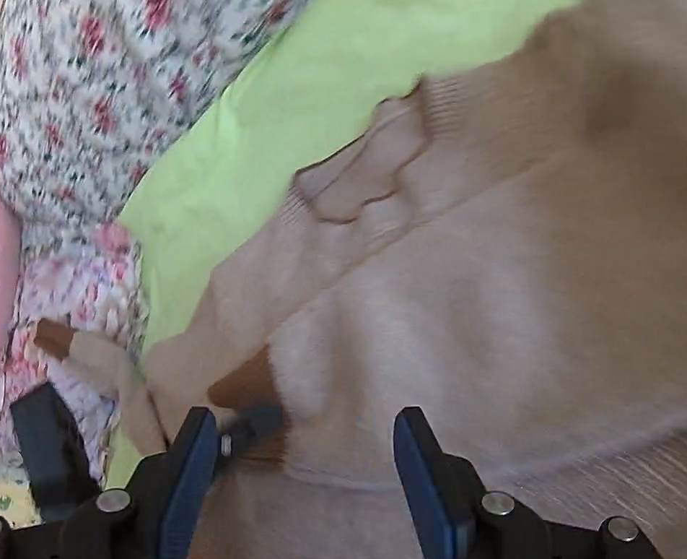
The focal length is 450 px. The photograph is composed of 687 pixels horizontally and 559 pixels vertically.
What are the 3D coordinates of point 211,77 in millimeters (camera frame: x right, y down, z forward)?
(-141, -225, 442)

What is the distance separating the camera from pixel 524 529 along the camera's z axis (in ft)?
0.226

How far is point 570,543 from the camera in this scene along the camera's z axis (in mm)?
69

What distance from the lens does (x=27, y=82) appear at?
1.393ft

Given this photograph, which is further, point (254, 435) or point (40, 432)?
point (254, 435)

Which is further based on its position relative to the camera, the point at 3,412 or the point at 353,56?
the point at 3,412

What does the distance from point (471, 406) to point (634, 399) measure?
73 mm

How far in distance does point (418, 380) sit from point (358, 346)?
45mm

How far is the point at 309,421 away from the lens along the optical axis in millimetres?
248

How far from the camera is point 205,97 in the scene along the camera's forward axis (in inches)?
18.39

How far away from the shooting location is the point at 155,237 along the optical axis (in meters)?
0.560

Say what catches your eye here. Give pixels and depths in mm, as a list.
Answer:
- folded sleeve (594,275): 160 mm
- cuff (250,386): 291 mm

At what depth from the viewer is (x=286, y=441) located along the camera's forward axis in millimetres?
256

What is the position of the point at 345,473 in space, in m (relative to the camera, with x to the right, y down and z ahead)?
(0.002, 0.100, 0.216)

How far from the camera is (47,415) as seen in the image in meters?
0.186

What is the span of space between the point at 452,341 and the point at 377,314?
0.166 ft

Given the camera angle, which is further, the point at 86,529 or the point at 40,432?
the point at 40,432

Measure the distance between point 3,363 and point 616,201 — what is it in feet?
2.520
